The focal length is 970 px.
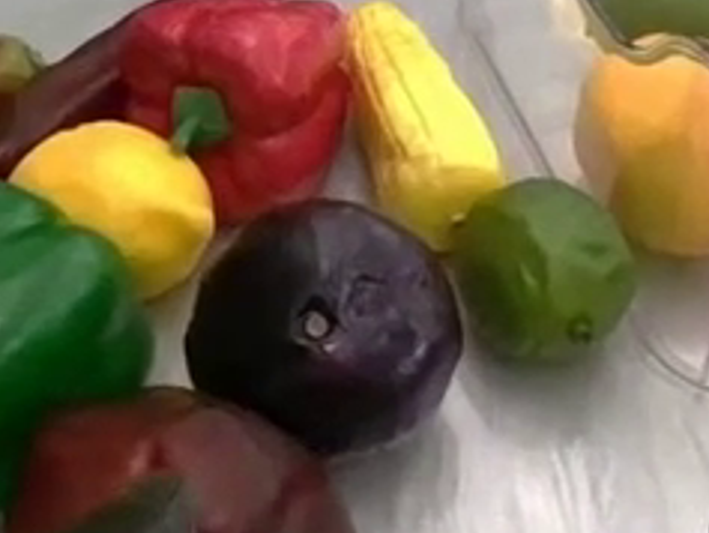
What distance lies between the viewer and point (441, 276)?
249mm

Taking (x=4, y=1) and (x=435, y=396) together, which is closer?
(x=435, y=396)

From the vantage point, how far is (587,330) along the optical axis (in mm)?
260

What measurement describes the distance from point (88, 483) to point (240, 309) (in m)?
0.061

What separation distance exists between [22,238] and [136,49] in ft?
0.315

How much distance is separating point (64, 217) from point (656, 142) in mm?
165

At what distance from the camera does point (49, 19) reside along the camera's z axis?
433 millimetres

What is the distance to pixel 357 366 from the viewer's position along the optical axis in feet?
0.758

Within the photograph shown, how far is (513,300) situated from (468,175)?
46mm

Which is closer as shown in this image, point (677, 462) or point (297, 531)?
point (297, 531)

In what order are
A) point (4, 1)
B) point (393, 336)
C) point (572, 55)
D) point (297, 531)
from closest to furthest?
point (297, 531) → point (393, 336) → point (572, 55) → point (4, 1)

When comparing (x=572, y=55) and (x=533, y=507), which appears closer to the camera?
(x=533, y=507)

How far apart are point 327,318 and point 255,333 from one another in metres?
0.018

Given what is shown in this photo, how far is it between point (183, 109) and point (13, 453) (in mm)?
121

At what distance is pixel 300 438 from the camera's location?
0.767ft

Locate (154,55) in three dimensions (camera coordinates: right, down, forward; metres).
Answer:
(-0.062, -0.064, 0.308)

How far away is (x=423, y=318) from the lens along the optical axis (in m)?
0.238

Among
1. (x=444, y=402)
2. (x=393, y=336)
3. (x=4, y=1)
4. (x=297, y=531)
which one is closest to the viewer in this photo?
(x=297, y=531)

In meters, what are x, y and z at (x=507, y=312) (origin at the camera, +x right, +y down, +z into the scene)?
(0.042, 0.013, 0.267)

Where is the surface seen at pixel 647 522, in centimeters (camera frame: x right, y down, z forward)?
(7.4, 6.5, 24.2)

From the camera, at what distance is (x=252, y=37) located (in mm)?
303

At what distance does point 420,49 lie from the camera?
0.338 meters

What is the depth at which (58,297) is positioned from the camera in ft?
0.764
